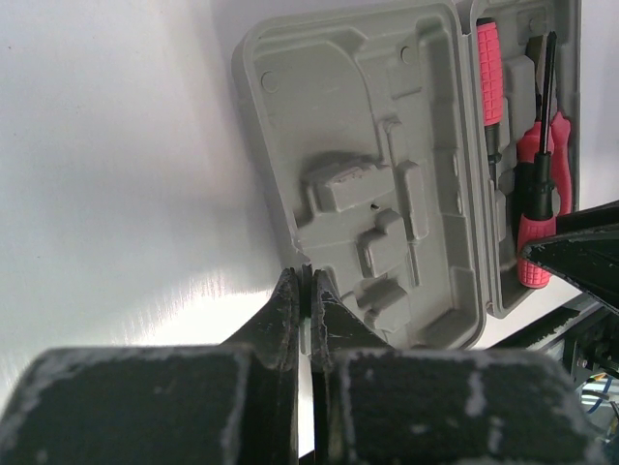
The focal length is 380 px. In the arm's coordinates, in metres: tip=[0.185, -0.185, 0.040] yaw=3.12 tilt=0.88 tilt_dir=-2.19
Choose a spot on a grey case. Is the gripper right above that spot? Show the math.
Grey case: pixel (360, 101)
Spot straight below the gripper: (269, 263)
Offset right in the picture ≈ 0.046 m
Offset up in the picture ≈ 0.074 m
Picture right, in the arm's axes = (cos(yaw), sin(yaw)) = (cos(3.12), sin(3.12)) = (-1.000, 0.022)
Picture up, in the arm's axes = (-sin(yaw), cos(yaw)) = (-0.022, -1.000)
Move = offset right · picture right + offset up · picture up = 0.046 · (-1.000, 0.022) + 0.074 · (-0.022, -1.000) = (-0.048, -0.073) m
Target = tip + move = (0.185, -0.185) + (-0.048, -0.073) = (0.137, -0.258) m
Distance to move = √((-0.048)² + (-0.073)²) = 0.087 m
Lined up (within 0.02 m)? 0.087 ≥ 0.02, so no
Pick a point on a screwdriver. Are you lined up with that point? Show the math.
Screwdriver: pixel (490, 65)
Spot straight below the gripper: (269, 263)
Offset right in the picture ≈ 0.123 m
Offset up in the picture ≈ 0.097 m
Picture right, in the arm's axes = (cos(yaw), sin(yaw)) = (cos(3.12), sin(3.12)) = (-1.000, 0.022)
Picture up, in the arm's axes = (-sin(yaw), cos(yaw)) = (-0.022, -1.000)
Move = offset right · picture right + offset up · picture up = 0.123 · (-1.000, 0.022) + 0.097 · (-0.022, -1.000) = (-0.125, -0.094) m
Target = tip + move = (0.185, -0.185) + (-0.125, -0.094) = (0.060, -0.279) m
Distance to move = √((-0.125)² + (-0.094)²) = 0.156 m
Lined up (within 0.02 m)? 0.156 ≥ 0.02, so no
